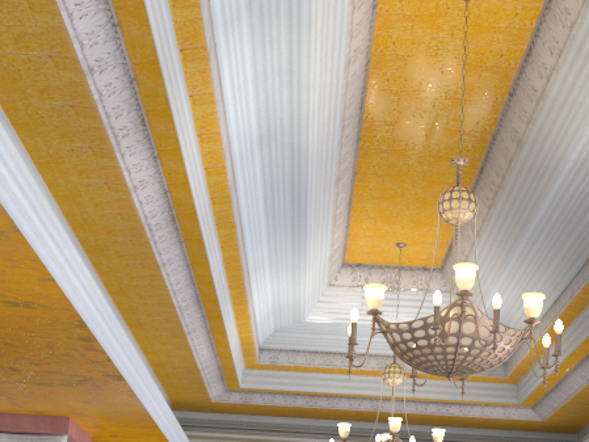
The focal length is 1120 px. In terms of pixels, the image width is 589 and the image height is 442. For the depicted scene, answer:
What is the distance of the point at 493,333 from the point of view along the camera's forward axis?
521 centimetres

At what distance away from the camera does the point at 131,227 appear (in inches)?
262

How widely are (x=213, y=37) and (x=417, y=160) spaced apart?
3.17 m

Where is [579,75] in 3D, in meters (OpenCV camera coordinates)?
(1.53, -0.75, 6.41)

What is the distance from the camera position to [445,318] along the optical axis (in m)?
5.41

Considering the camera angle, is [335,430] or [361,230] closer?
[361,230]

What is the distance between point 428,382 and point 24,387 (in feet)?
14.2

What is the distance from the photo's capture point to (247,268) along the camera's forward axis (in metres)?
8.74

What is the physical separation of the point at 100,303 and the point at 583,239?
3459mm

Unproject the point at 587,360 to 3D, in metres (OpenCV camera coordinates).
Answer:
(2.39, 1.13, 9.21)

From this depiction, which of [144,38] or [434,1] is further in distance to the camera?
[434,1]

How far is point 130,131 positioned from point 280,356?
5.85m

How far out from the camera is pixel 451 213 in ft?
19.3

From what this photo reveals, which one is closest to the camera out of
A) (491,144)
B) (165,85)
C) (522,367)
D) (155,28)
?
(155,28)

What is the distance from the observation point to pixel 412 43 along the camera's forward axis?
6.88m

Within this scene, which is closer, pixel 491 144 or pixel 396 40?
pixel 396 40

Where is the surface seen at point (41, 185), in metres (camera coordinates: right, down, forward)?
(-1.35, -0.18, 6.12)

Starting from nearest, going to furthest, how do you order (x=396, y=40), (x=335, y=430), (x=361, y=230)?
(x=396, y=40)
(x=361, y=230)
(x=335, y=430)

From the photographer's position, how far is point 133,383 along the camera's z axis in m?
8.20

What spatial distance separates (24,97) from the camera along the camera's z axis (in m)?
5.17

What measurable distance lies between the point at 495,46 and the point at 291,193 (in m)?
1.70

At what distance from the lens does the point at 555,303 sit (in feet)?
29.6

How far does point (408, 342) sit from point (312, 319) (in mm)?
5236
